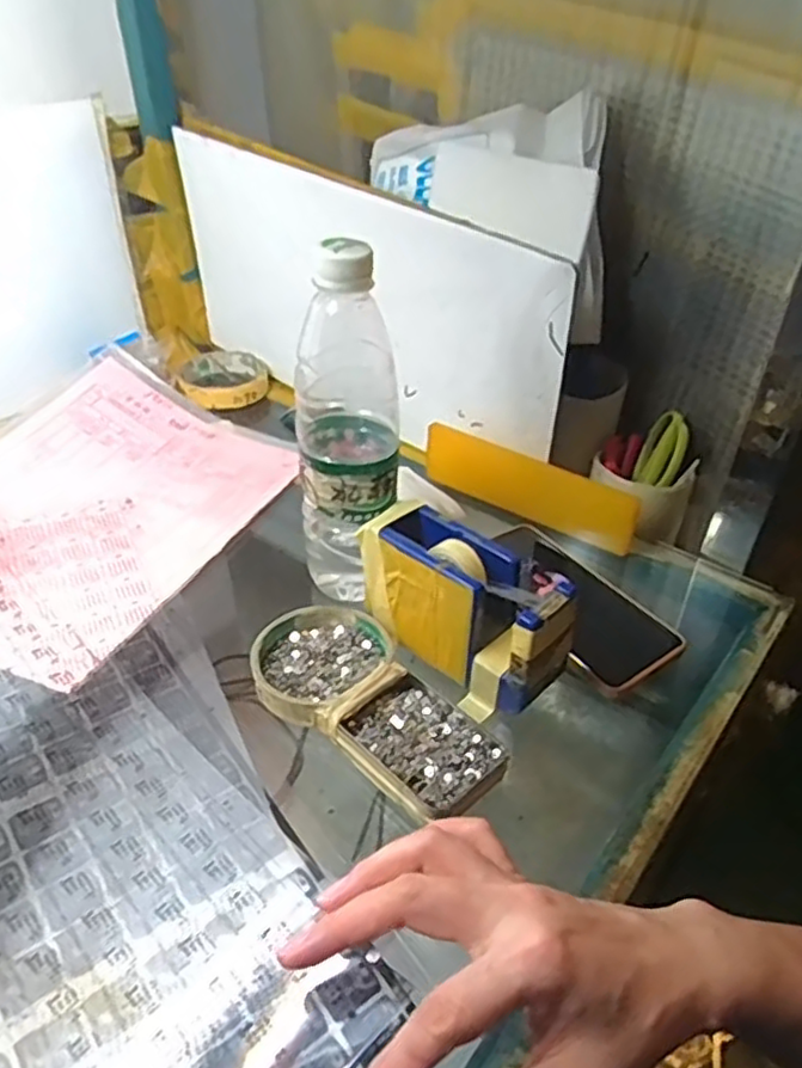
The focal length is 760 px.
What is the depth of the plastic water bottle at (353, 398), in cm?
46.8
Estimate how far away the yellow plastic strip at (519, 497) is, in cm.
60.8
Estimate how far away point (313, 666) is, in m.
0.455
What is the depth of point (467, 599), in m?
0.433
